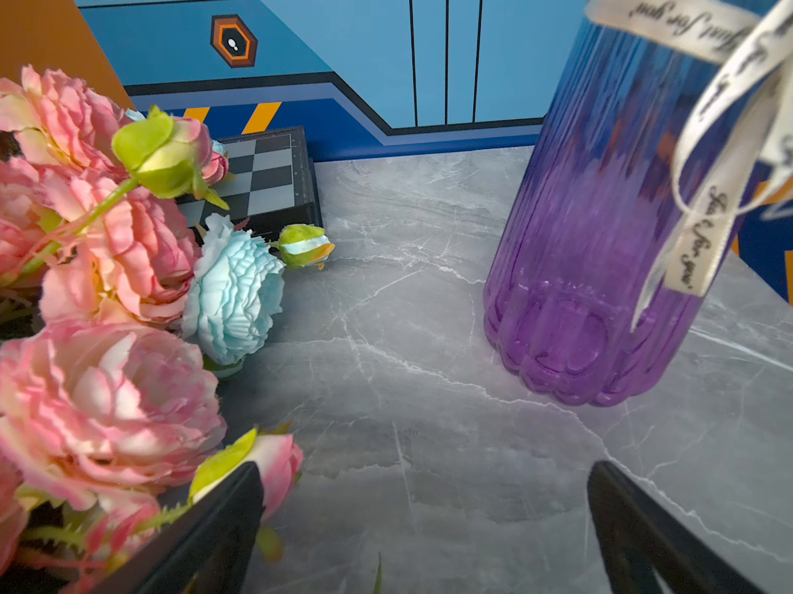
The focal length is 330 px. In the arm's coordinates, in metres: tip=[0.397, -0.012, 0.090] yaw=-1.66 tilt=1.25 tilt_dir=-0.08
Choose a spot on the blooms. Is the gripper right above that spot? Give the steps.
Blooms: pixel (98, 392)
Where the gripper would land: (431, 541)
Offset right in the picture: about -0.102 m
Offset up in the picture: about 0.020 m
Picture right, in the arm's axes = (cos(yaw), sin(yaw)) = (cos(-1.66), sin(-1.66)) = (-0.089, -0.996)
Picture up, in the arm's axes = (-sin(yaw), cos(yaw)) = (0.996, -0.089)
Move = offset right * picture right + offset up * picture up = -0.102 * (-0.089, -0.996) + 0.020 * (0.996, -0.089) = (0.029, 0.100) m
Goal = tip + move = (0.397, -0.012) + (0.029, 0.100) = (0.426, 0.088) m
Distance to move = sqrt(0.029^2 + 0.100^2) = 0.104 m
Lined up (within 0.02 m)? 0.104 >= 0.02, so no
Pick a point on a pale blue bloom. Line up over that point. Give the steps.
Pale blue bloom: pixel (235, 293)
Where the gripper would land: (431, 541)
Offset right in the picture: about -0.091 m
Offset up in the picture: about 0.079 m
Picture right, in the arm's axes = (cos(yaw), sin(yaw)) = (cos(-1.66), sin(-1.66)) = (-0.089, -0.996)
Picture up, in the arm's axes = (-sin(yaw), cos(yaw)) = (0.996, -0.089)
Move = offset right * picture right + offset up * picture up = -0.091 * (-0.089, -0.996) + 0.079 * (0.996, -0.089) = (0.087, 0.084) m
Goal = tip + move = (0.397, -0.012) + (0.087, 0.084) = (0.484, 0.072) m
Distance to move = sqrt(0.087^2 + 0.084^2) = 0.121 m
Lined up to begin with (within 0.02 m)? 0.121 >= 0.02, so no
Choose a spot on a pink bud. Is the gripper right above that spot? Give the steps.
Pink bud: pixel (279, 464)
Where the gripper would land: (431, 541)
Offset right in the picture: about -0.048 m
Offset up in the picture: about 0.007 m
Picture right, in the arm's axes = (cos(yaw), sin(yaw)) = (cos(-1.66), sin(-1.66)) = (-0.089, -0.996)
Picture up, in the arm's axes = (-sin(yaw), cos(yaw)) = (0.996, -0.089)
Move = offset right * picture right + offset up * picture up = -0.048 * (-0.089, -0.996) + 0.007 * (0.996, -0.089) = (0.011, 0.047) m
Goal = tip + move = (0.397, -0.012) + (0.011, 0.047) = (0.408, 0.035) m
Distance to move = sqrt(0.011^2 + 0.047^2) = 0.048 m
Lined up (within 0.02 m)? 0.048 >= 0.02, so no
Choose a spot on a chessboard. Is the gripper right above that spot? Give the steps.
Chessboard: pixel (262, 174)
Where the gripper would land: (431, 541)
Offset right in the picture: about -0.152 m
Offset up in the picture: about 0.253 m
Picture right, in the arm's axes = (cos(yaw), sin(yaw)) = (cos(-1.66), sin(-1.66)) = (-0.089, -0.996)
Picture up, in the arm's axes = (-sin(yaw), cos(yaw)) = (0.996, -0.089)
Move = offset right * picture right + offset up * picture up = -0.152 * (-0.089, -0.996) + 0.253 * (0.996, -0.089) = (0.266, 0.129) m
Goal = tip + move = (0.397, -0.012) + (0.266, 0.129) = (0.663, 0.117) m
Distance to move = sqrt(0.266^2 + 0.129^2) = 0.296 m
Lined up (within 0.02 m)? 0.296 >= 0.02, so no
